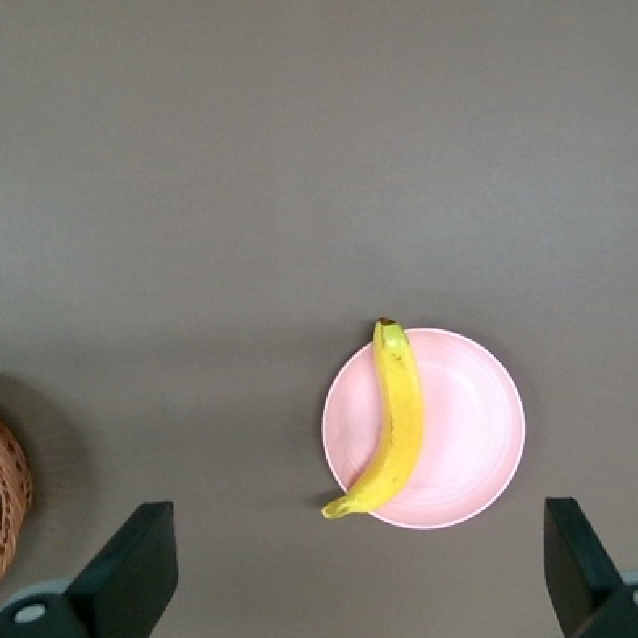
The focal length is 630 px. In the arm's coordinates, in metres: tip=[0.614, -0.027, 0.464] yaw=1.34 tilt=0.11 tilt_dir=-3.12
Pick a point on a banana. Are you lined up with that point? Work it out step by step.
Banana: pixel (399, 446)
Spot straight below the gripper: (398, 345)
Offset right in the image ≈ -0.001 m
Offset up in the image ≈ -0.096 m
Image right, in the arm's axes = (cos(yaw), sin(yaw)) = (cos(1.34), sin(1.34)) = (0.229, 0.973)
Image up, in the arm's axes = (-sin(yaw), cos(yaw)) = (-0.973, 0.229)
Move = offset right * image right + offset up * image up = -0.001 * (0.229, 0.973) + (-0.096) * (-0.973, 0.229) = (0.093, -0.023) m
New position = tip + move = (0.614, -0.027) + (0.093, -0.023) = (0.707, -0.050) m
Length of the move = sqrt(0.093^2 + (-0.023)^2) = 0.096 m
Lined up (within 0.02 m)? 0.096 >= 0.02, so no
